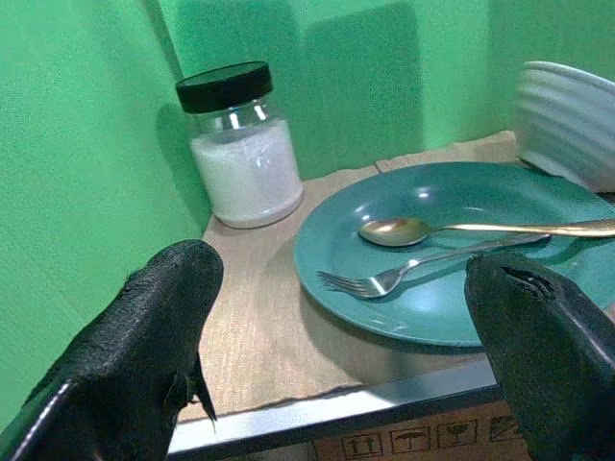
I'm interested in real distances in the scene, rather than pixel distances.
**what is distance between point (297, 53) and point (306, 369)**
35.7 cm

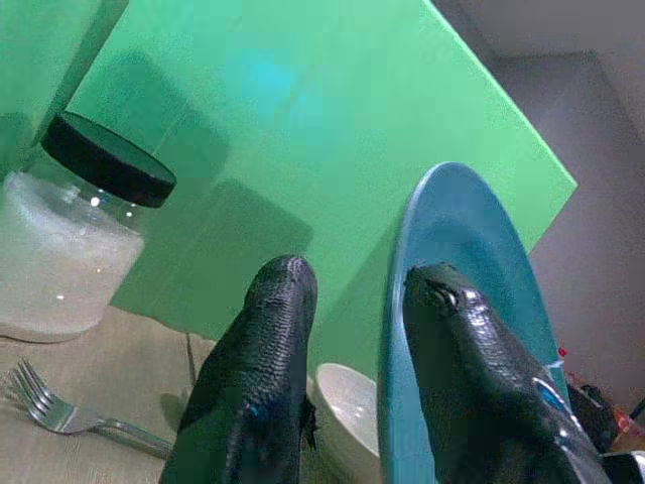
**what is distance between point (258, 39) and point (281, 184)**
14.7 cm

